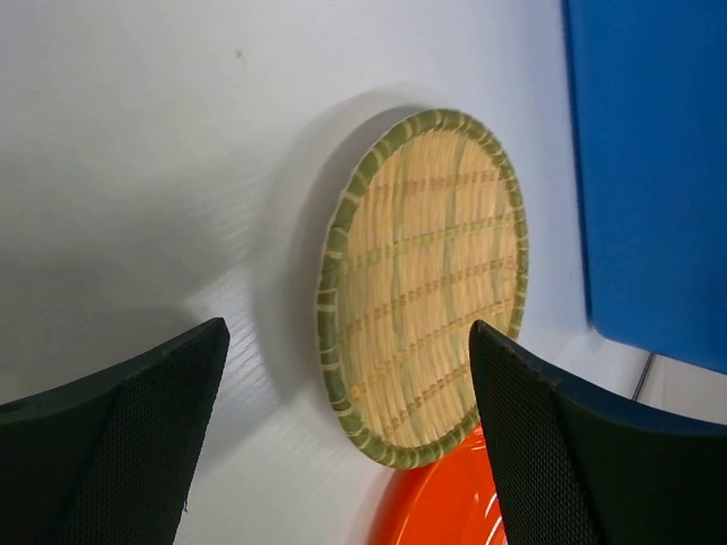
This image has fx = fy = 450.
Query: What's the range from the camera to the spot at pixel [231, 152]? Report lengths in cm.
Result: 15.1 cm.
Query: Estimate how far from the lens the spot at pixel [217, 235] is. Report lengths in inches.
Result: 5.9 in.
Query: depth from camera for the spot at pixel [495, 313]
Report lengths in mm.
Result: 278 mm.
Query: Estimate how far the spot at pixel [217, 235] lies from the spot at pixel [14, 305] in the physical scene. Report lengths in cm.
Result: 5.9 cm.
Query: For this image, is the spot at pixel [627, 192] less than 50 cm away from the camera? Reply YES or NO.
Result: YES.
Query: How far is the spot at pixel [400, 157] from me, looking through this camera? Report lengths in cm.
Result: 19.2 cm.
